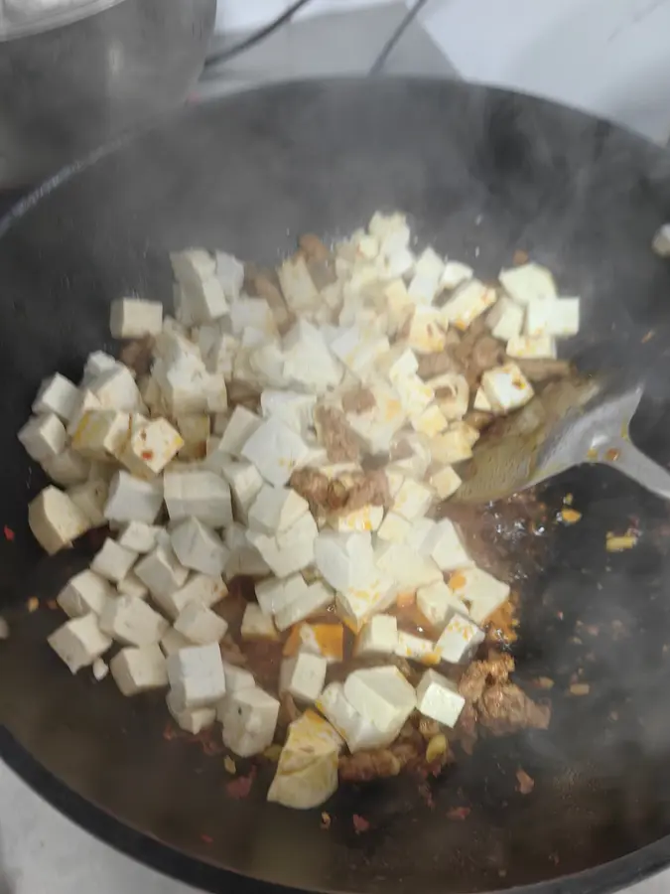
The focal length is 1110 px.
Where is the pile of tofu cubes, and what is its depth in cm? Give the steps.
Pixel: (249, 508)
Edges: (174, 714), (408, 229)
Apparent span = √((408 − 174)² + (714 − 229)²) = 538 px
Real span ≈ 22.1 cm
Depth = focal length × real span ÷ apparent span = 1110 × 22.1 ÷ 538 = 45.6 cm
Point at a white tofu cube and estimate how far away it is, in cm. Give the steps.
Pixel: (192, 594)
Edges: (157, 604), (224, 584)
Apparent span = √((224 − 157)² + (604 − 584)²) = 70 px
Real span ≈ 2.8 cm
Depth = focal length × real span ÷ apparent span = 1110 × 2.8 ÷ 70 = 44.4 cm
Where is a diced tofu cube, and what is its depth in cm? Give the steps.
Pixel: (307, 764)
Edges: (294, 808), (321, 717)
Apparent span = √((321 − 294)² + (808 − 717)²) = 95 px
Real span ≈ 3.5 cm
Depth = focal length × real span ÷ apparent span = 1110 × 3.5 ÷ 95 = 40.9 cm
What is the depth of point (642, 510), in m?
0.47
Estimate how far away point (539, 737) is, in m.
0.43
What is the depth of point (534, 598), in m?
0.47
